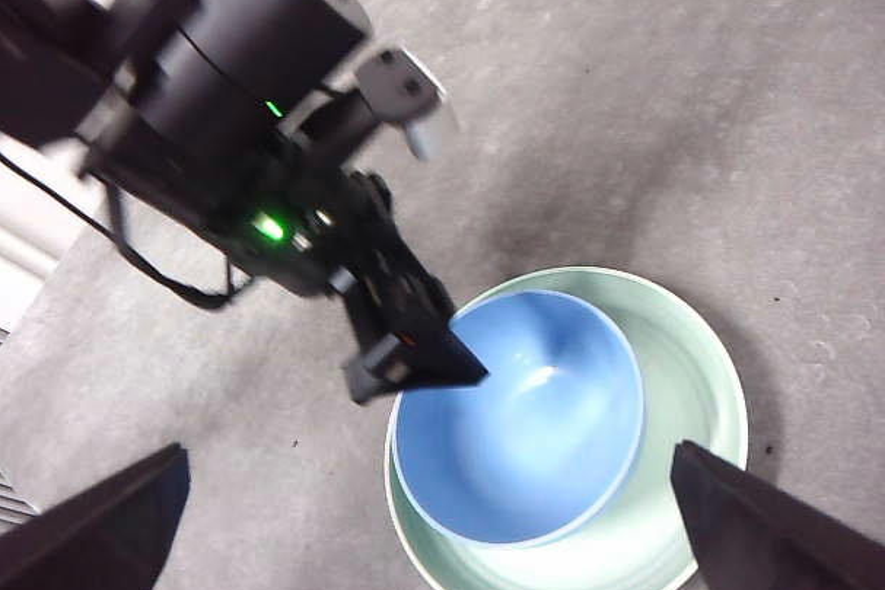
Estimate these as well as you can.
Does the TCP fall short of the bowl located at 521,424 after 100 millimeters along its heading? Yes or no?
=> yes
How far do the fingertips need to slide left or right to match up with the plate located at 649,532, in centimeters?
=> right by 10.8 centimeters
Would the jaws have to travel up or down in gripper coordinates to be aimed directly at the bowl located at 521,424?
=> down
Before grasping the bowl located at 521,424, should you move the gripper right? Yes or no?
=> yes
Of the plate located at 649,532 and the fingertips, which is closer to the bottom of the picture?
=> the plate located at 649,532
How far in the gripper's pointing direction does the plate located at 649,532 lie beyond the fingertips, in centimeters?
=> roughly 16.1 centimeters
